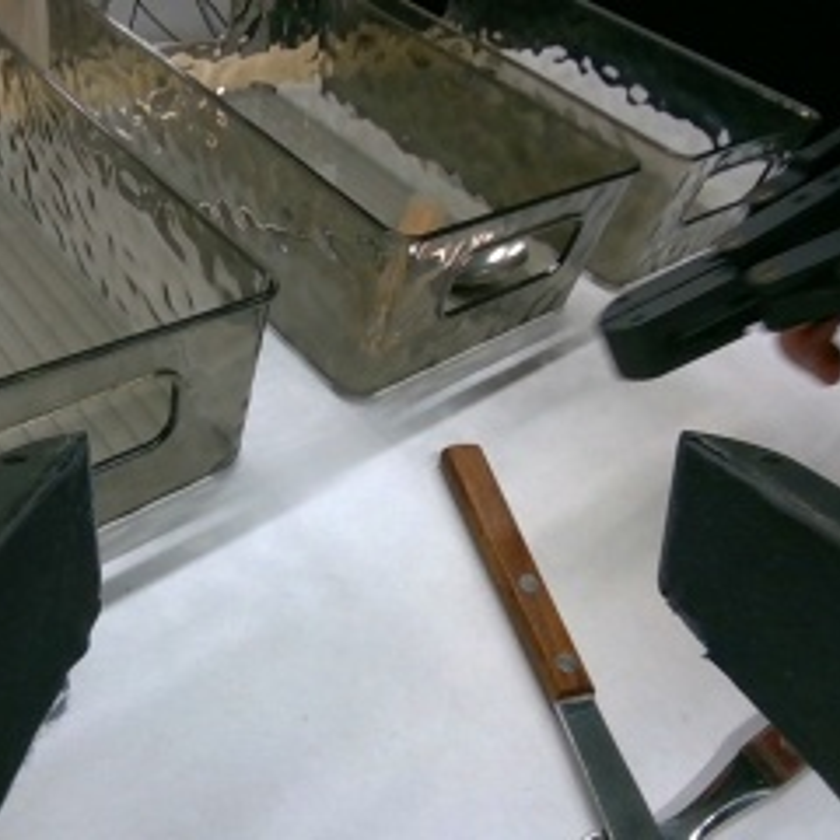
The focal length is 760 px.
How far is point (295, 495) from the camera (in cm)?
26.4
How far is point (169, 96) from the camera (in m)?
0.32
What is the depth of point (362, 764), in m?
0.20
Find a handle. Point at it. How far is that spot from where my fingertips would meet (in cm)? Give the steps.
Where the fingertips would meet: at (386, 471), depth ≈ 11.4 cm
Handle: at (526, 596), depth ≈ 24.1 cm
Ahead = object depth - fingertip depth = 24.1 - 11.4 = 12.7 cm
Right of the fingertips ≈ 5.5 cm
Down from the fingertips ≈ 4.8 cm
Total distance = √(ahead² + right² + down²) = √(12.7² + 5.5² + 4.8²) = 14.6 cm
